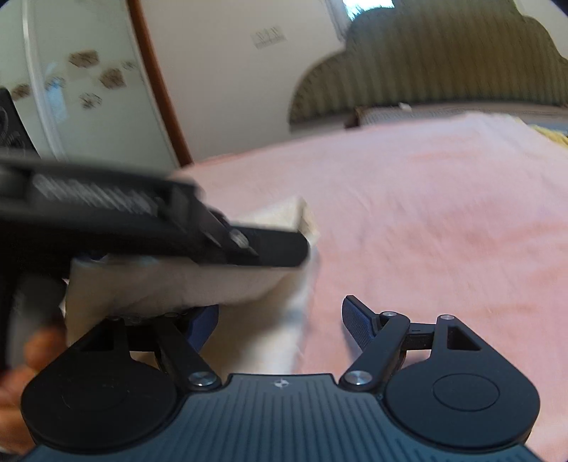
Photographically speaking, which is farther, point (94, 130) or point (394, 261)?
point (94, 130)

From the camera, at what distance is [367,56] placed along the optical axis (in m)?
1.046

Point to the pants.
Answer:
(177, 284)

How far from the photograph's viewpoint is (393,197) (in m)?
0.290

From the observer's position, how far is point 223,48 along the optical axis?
1225mm

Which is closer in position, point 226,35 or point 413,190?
point 413,190

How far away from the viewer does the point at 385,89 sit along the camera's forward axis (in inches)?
43.58

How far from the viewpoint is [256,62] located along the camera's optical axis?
49.01 inches

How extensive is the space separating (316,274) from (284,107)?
1.386m

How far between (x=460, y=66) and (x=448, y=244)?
1.352m

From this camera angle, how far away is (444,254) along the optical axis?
0.629ft

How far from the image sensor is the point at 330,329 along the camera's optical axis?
170 mm

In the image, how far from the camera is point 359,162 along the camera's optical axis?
1.355 feet

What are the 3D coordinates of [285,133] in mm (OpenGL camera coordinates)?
(9, 633, -1441)

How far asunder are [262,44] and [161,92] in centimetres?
74.5

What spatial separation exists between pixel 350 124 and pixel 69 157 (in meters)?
1.391

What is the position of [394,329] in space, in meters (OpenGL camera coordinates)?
(0.039, -0.030, -0.084)

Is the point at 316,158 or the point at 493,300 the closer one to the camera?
the point at 493,300
